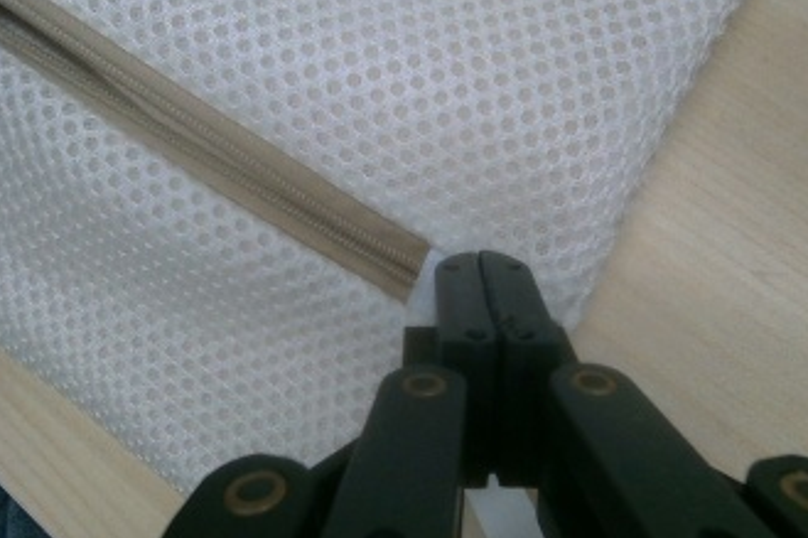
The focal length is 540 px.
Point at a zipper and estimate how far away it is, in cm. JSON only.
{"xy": [192, 136], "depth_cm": 10.5}
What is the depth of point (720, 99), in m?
0.111
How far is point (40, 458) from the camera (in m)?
0.127
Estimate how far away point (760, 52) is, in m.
0.111
